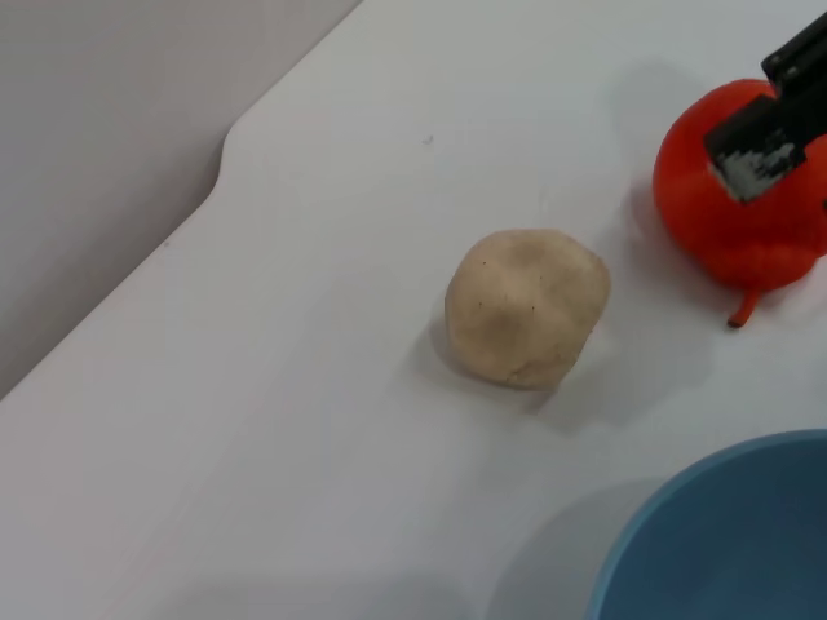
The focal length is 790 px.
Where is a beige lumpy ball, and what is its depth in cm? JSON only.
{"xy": [526, 297], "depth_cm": 27.8}
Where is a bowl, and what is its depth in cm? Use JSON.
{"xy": [728, 543], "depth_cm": 23.3}
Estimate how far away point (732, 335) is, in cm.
31.6
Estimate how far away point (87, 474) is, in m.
0.297
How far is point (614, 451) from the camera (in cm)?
28.8
